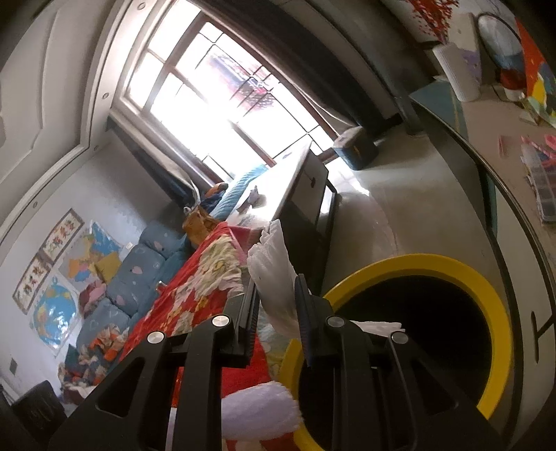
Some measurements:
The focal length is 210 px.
the point at (140,257) vs the point at (116,297), which is further away
Format: JSON
Answer:
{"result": "point at (140,257)"}
the point at (120,279) vs the point at (310,227), which is further away
Format: JSON
Answer:
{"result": "point at (120,279)"}
Say the depth of the point at (220,167). Use m. Roughly is fine. Format: JSON
Answer:
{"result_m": 2.7}
I'd like the distance from the camera to the point at (159,233). Use m. Roughly is fine. Format: JSON
Answer:
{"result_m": 2.7}
